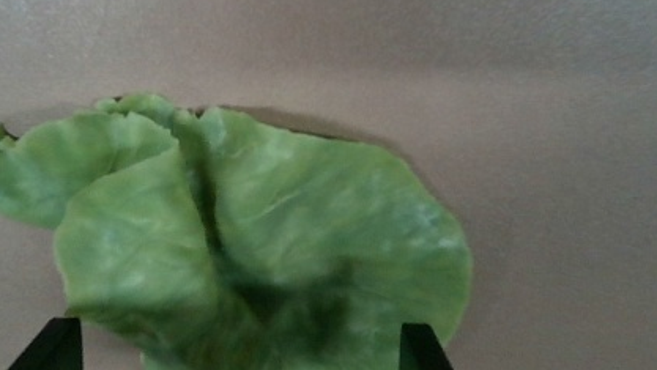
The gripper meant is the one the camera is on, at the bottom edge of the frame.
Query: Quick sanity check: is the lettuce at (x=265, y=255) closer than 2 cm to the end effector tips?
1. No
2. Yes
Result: 1.
